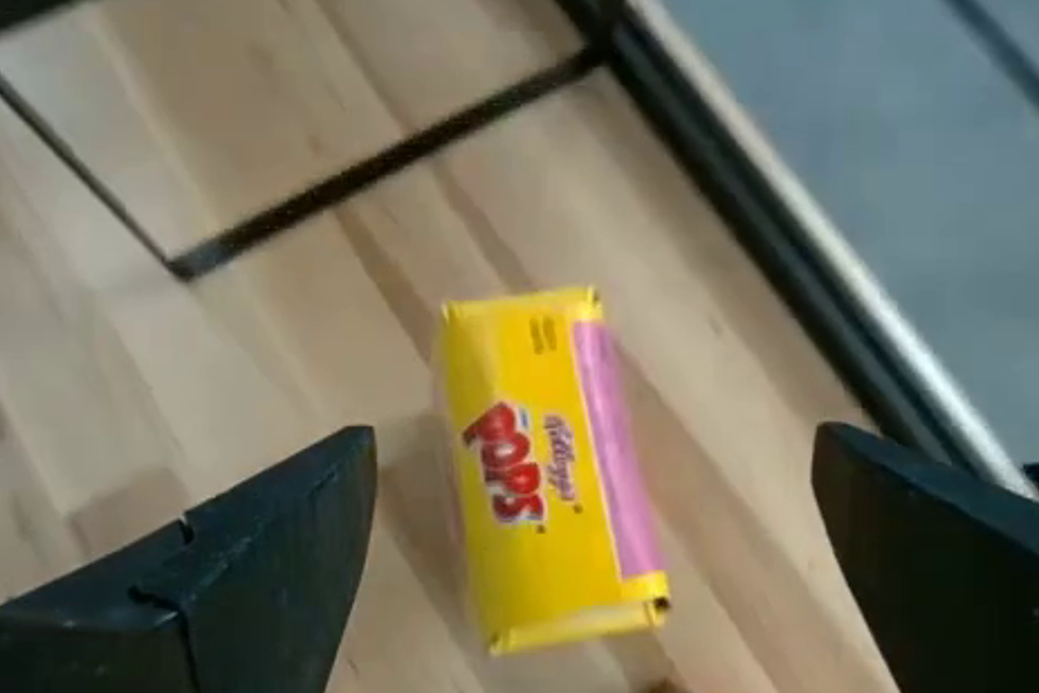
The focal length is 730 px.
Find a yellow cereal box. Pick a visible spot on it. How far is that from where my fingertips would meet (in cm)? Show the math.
Where the fingertips would meet: at (608, 454), depth: about 10.9 cm
Yellow cereal box: at (562, 561), depth: about 14.7 cm
Ahead = object depth - fingertip depth = 14.7 - 10.9 = 3.8 cm
Right of the fingertips: about -0.6 cm
Down from the fingertips: about 2.8 cm
Total distance = sqrt(ahead^2 + right^2 + down^2) = sqrt(3.8^2 + (-0.6)^2 + 2.8^2) = 4.8 cm
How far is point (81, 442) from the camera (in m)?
0.258
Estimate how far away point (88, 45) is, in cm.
30.2
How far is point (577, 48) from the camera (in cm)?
33.7
